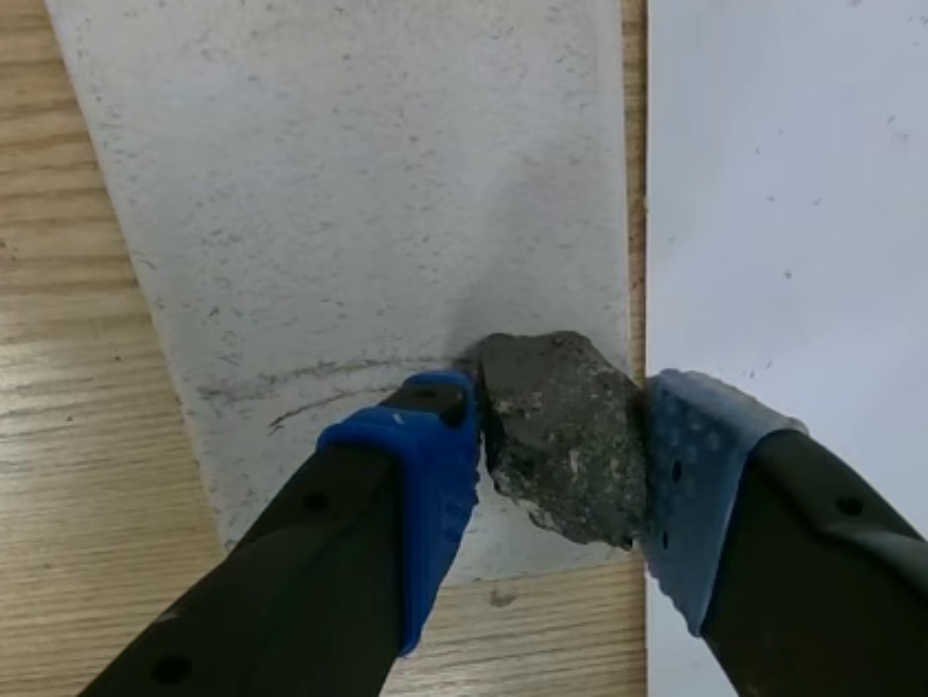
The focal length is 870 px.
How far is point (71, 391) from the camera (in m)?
0.122
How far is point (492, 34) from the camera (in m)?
0.091
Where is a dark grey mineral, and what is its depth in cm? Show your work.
Position in the image: (565, 433)
Opposite edges: (485, 447), (642, 436)
Apparent size = √((642 − 485)² + (447 − 436)²) = 157 px
Physical size ≈ 2.2 cm
Distance = focal length × physical size / apparent size = 870 × 2.2 / 157 = 12.2 cm
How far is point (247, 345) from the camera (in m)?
0.107
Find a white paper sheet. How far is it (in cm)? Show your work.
Position in the image: (349, 76)
Opposite edges: (116, 207), (623, 191)
Apparent size = √((623 − 116)² + (207 − 191)²) = 507 px
Physical size ≈ 5.8 cm
Distance = focal length × physical size / apparent size = 870 × 5.8 / 507 = 10.0 cm
